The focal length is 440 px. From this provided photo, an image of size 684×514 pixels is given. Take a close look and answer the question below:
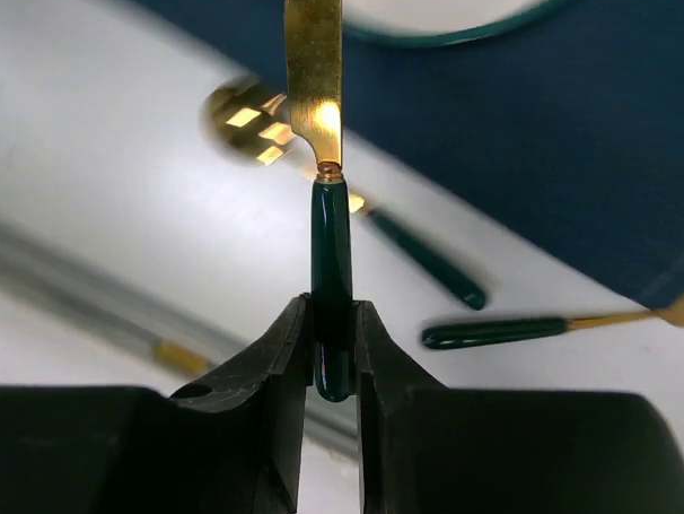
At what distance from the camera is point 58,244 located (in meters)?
0.289

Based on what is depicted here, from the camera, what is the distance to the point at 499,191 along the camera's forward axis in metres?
0.228

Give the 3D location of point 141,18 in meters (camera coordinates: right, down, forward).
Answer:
(-0.104, -0.124, 0.229)

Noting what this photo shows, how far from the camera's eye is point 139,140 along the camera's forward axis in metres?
0.254

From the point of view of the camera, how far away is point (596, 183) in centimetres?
21.9

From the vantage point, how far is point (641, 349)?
25.3 cm

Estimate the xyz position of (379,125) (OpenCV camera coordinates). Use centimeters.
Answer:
(1.9, -6.6, 22.1)

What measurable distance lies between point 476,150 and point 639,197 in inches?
3.35

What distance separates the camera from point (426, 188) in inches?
9.39

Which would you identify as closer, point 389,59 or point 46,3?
point 389,59

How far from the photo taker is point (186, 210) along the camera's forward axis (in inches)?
10.46

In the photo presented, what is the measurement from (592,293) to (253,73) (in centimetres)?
21.9

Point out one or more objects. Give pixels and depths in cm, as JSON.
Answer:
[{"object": "knife", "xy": [331, 268], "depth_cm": 13.3}]

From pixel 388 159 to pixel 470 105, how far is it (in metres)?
0.049

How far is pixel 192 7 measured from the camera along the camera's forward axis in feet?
0.693

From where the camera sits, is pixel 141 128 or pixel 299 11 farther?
pixel 141 128

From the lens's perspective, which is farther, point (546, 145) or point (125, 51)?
point (125, 51)

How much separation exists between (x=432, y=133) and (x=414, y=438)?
8.14 inches
